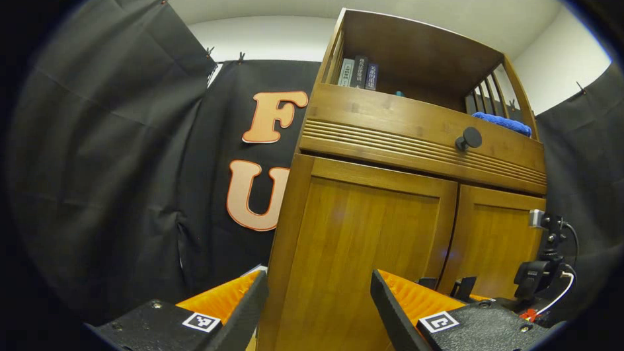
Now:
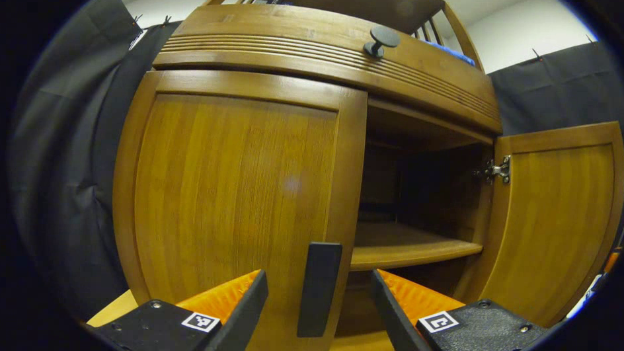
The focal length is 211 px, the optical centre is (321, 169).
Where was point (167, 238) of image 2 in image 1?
[317, 279]
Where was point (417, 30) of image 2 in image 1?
[480, 83]
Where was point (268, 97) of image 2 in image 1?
[396, 189]
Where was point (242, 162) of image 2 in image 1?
[381, 232]
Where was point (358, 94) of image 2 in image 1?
[452, 184]
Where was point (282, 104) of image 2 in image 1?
[405, 194]
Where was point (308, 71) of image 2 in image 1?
[421, 169]
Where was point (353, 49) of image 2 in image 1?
[449, 145]
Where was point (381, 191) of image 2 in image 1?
hidden
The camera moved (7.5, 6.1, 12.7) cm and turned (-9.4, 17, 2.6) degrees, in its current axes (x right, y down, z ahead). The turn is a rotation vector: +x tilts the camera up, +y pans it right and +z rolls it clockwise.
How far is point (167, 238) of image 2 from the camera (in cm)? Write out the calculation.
Same point in image 1: (317, 279)
Lens distortion: too large to triangulate
Depth: about 16.4 cm
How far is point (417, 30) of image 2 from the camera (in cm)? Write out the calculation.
Same point in image 1: (480, 83)
Lens distortion: too large to triangulate
Depth: about 58.1 cm
